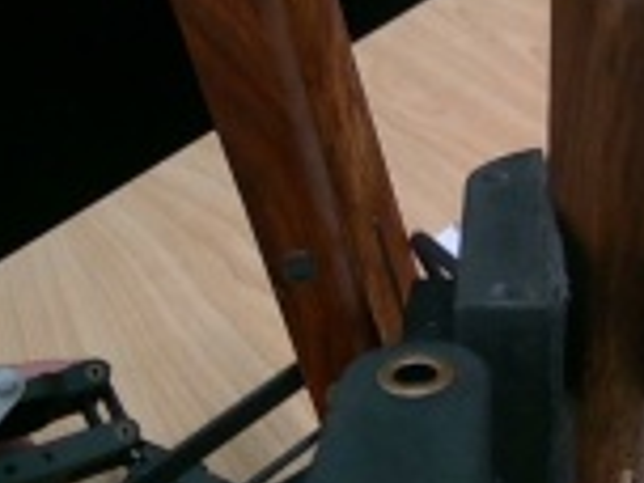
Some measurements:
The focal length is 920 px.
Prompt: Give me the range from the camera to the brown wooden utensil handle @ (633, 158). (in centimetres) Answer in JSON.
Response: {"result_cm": 7.0}

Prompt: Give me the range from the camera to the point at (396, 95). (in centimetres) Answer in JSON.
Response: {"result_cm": 48.8}

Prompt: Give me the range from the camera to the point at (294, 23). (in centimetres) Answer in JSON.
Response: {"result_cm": 15.8}

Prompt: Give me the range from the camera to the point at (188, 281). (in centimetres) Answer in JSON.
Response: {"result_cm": 44.1}

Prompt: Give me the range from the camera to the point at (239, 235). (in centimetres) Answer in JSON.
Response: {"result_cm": 45.1}

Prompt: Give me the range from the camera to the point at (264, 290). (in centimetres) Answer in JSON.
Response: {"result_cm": 41.4}

